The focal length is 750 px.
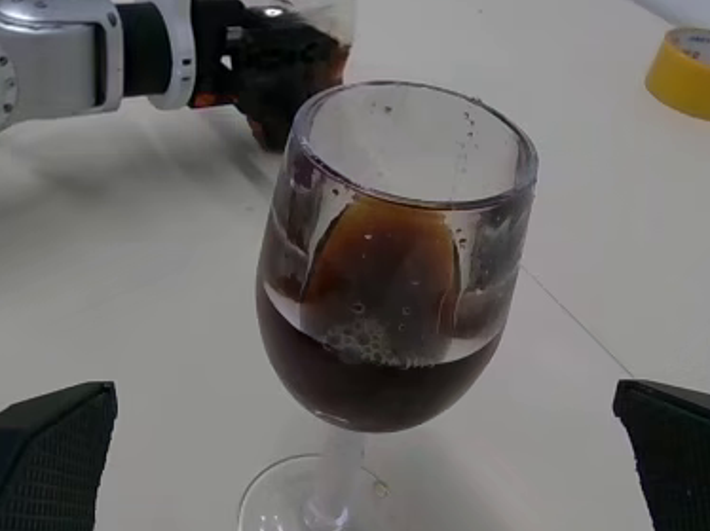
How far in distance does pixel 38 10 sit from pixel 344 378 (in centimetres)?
27.7

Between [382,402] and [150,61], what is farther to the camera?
[150,61]

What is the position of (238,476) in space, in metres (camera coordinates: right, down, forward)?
(-0.048, 0.087, 0.298)

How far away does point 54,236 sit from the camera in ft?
1.289

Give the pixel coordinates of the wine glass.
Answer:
(393,325)

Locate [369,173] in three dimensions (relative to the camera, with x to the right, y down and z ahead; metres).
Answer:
(0.004, -0.025, 0.211)

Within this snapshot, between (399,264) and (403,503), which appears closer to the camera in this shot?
(399,264)

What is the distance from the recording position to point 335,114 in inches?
8.07

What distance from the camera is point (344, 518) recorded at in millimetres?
285

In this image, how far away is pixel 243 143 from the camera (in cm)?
48.8

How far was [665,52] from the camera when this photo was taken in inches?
24.75

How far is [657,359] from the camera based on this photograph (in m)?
0.393

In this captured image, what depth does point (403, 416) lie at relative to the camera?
0.207 meters

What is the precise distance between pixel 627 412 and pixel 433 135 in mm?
119

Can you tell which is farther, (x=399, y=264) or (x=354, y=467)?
(x=354, y=467)

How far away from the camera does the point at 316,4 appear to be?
456mm

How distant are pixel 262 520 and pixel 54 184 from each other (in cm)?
24.8
